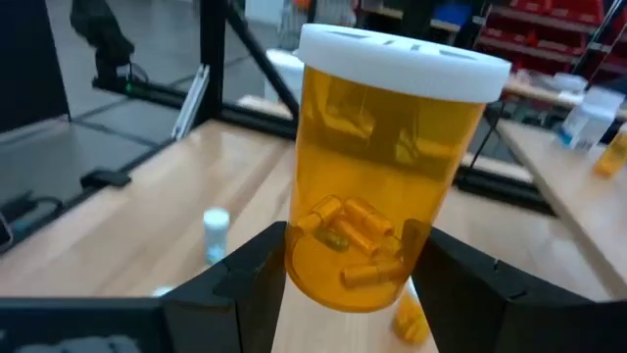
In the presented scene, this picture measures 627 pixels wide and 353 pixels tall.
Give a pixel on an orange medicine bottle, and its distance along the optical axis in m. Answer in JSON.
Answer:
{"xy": [377, 168], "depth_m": 0.070}

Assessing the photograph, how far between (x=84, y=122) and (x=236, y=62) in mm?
2008

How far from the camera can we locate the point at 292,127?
0.66 meters

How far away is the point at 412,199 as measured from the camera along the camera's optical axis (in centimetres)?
7.3

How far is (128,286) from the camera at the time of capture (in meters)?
0.31

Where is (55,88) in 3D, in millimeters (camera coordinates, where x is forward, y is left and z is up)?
(2079, 1720, 595)

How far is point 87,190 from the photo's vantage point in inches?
16.37

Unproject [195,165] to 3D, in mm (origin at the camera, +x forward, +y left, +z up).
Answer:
(513, 193, 21)

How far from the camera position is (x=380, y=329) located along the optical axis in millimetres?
321

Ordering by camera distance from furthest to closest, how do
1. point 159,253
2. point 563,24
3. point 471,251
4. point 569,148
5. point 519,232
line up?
point 563,24 > point 519,232 > point 569,148 > point 159,253 > point 471,251

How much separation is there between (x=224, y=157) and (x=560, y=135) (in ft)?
1.72

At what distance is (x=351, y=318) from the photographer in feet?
1.07

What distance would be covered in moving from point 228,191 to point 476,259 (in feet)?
1.41

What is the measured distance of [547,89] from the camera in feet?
7.39

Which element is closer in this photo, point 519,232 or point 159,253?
point 159,253

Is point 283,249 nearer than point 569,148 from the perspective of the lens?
Yes

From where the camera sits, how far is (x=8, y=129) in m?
1.90

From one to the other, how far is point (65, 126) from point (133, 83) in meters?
2.00
